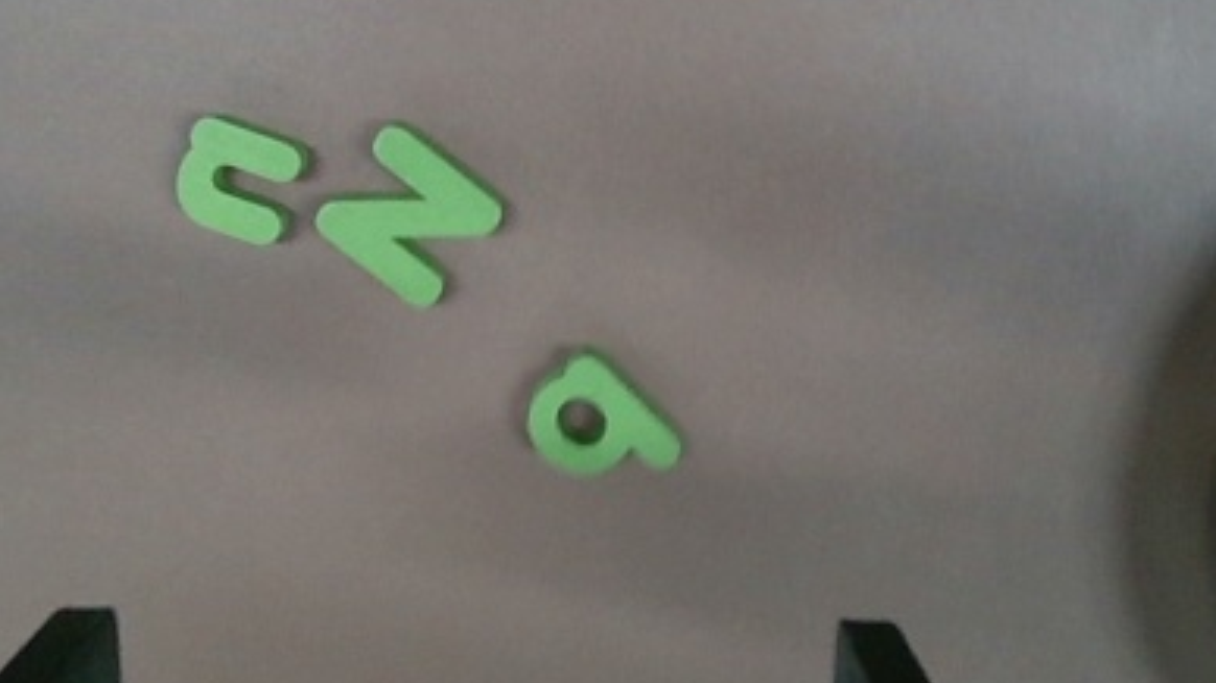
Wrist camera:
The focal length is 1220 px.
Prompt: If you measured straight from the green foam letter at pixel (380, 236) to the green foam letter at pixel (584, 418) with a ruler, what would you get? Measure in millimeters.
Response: Best guess: 63 millimetres.

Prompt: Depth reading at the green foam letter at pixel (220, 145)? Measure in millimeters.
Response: It's about 258 millimetres away.

